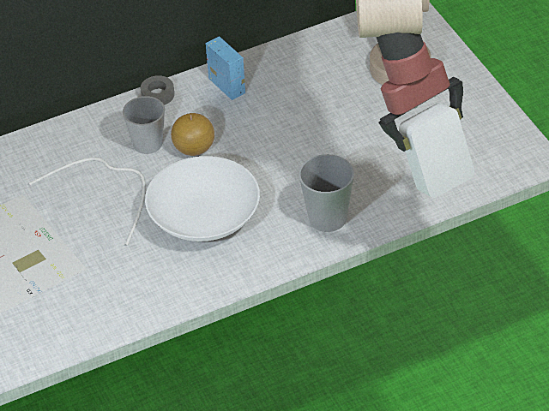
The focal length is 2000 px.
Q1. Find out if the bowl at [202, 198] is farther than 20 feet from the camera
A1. No.

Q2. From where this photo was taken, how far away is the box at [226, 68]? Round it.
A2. 11 feet.

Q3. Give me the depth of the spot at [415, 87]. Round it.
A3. 9 feet.

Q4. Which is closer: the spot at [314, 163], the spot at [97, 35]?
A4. The spot at [314, 163].

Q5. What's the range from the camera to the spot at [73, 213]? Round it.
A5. 11 feet.

